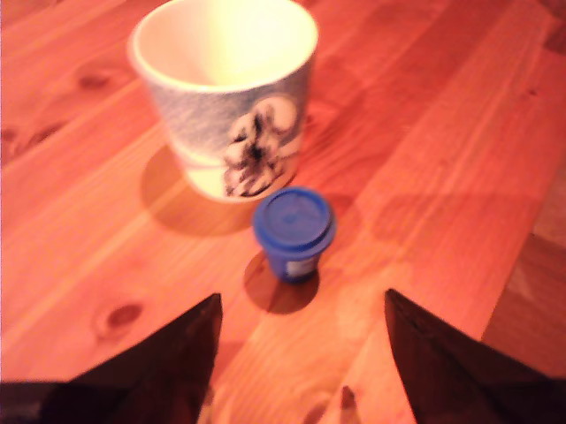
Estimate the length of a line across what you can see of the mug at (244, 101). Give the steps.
True size ≈ 7.0 cm
Edges: (154, 101), (307, 101)
Size in the image = 307 − 154 = 153 px
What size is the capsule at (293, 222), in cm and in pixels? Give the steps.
True size ≈ 3.9 cm
Edges: (278, 192), (316, 267)
Size in the image = √((316 − 278)² + (267 − 192)²) = 84 px
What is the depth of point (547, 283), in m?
0.196
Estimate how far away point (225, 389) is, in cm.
16.9
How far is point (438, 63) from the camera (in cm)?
30.2
